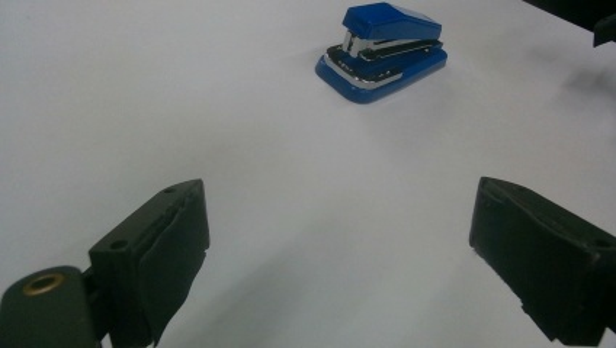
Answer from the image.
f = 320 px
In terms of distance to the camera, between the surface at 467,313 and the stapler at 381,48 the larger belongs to the stapler at 381,48.
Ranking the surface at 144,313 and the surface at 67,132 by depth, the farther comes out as the surface at 67,132.
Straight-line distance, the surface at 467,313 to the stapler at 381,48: 7.6 inches.
